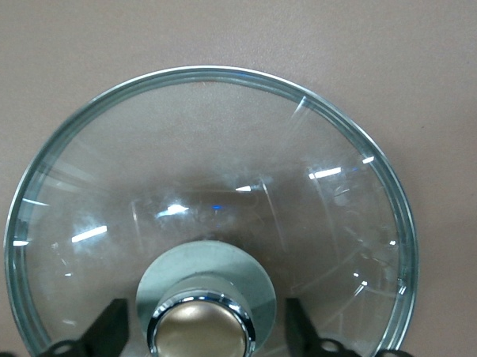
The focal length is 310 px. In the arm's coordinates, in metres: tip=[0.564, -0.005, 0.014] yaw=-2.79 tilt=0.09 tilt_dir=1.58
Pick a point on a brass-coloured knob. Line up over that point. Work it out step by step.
Brass-coloured knob: pixel (200, 340)
Where the gripper would land: (207, 308)
Offset right in the picture ≈ 0.001 m
Offset up in the picture ≈ 0.012 m, after correcting for the viewing angle (in raw pixels, the point is below the landing spot)
Picture right, in the arm's axes = (cos(yaw), sin(yaw)) = (cos(-2.79), sin(-2.79)) = (-0.939, -0.344)
Picture up, in the arm's axes = (-sin(yaw), cos(yaw)) = (0.344, -0.939)
Move = offset right * picture right + offset up * picture up = 0.001 * (-0.939, -0.344) + 0.012 * (0.344, -0.939) = (0.003, -0.012) m
Goal = tip + move = (0.564, -0.005) + (0.003, -0.012) = (0.567, -0.017) m
Distance to move = sqrt(0.003^2 + (-0.012)^2) = 0.012 m
Lined up to begin with (within 0.02 m)? 0.012 < 0.02, so yes
